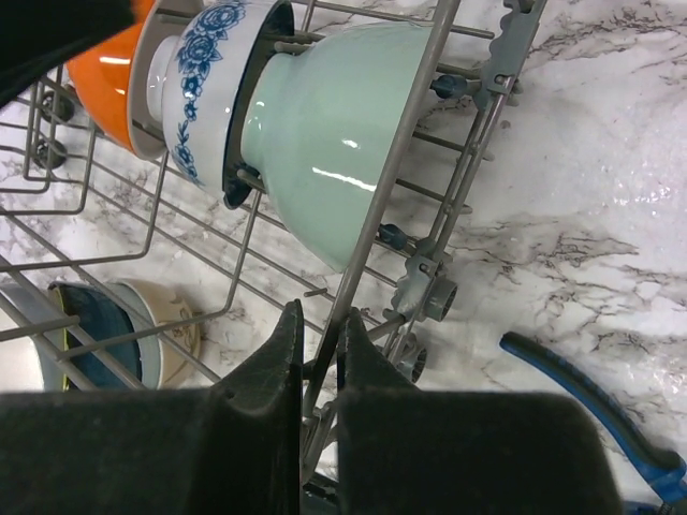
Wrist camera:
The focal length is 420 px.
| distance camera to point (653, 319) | 222 millimetres |
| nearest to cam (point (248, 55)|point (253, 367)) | point (253, 367) |
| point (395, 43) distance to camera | 148 millimetres |
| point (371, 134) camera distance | 148 millimetres |
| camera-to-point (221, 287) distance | 378 millimetres |
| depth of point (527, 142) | 246 millimetres |
